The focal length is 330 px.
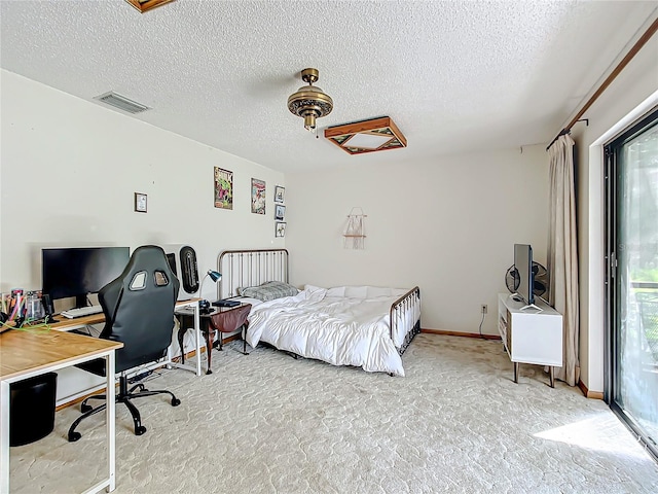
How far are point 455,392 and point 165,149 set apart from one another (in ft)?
11.7

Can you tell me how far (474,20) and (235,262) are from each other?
358cm

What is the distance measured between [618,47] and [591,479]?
243 centimetres

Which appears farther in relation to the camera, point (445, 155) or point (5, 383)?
point (445, 155)

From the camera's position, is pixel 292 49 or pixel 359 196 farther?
pixel 359 196

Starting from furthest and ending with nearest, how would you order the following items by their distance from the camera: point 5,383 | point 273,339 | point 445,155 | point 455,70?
point 445,155, point 273,339, point 455,70, point 5,383

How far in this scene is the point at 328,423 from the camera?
2.29m

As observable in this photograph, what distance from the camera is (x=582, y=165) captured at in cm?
276

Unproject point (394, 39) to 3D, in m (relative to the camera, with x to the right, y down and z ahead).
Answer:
(0.37, -1.18, 1.88)

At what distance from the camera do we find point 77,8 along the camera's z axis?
1644mm

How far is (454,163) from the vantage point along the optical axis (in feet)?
14.5

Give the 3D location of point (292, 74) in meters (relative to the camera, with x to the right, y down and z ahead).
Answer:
(-0.25, -1.19, 2.27)

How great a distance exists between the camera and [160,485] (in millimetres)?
1704

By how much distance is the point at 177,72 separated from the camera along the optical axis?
7.35 ft

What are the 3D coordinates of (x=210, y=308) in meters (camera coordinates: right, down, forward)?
(-1.25, 0.64, 3.46)

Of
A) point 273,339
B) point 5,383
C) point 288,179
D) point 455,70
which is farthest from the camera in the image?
point 288,179

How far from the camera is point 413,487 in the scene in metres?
1.68

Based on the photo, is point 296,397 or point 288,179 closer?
point 296,397

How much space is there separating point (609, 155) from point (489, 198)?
1756 mm

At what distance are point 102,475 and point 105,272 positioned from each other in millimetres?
1434

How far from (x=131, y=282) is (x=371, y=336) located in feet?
6.77

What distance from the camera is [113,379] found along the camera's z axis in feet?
5.59

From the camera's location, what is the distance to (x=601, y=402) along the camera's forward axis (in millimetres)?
2521
